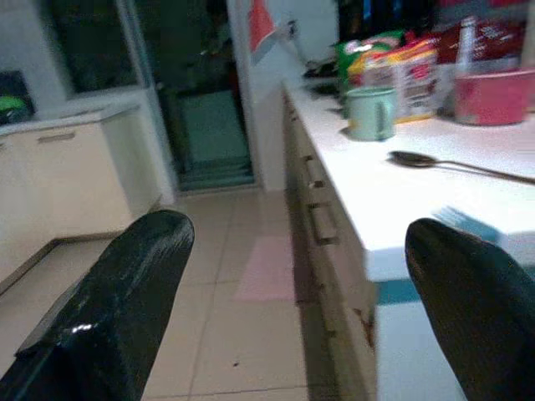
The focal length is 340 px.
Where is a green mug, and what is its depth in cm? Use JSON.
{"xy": [370, 106], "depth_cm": 54.4}
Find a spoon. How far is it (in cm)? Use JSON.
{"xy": [411, 159], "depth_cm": 43.7}
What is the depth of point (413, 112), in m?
0.65
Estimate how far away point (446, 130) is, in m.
0.56
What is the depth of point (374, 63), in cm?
62.4
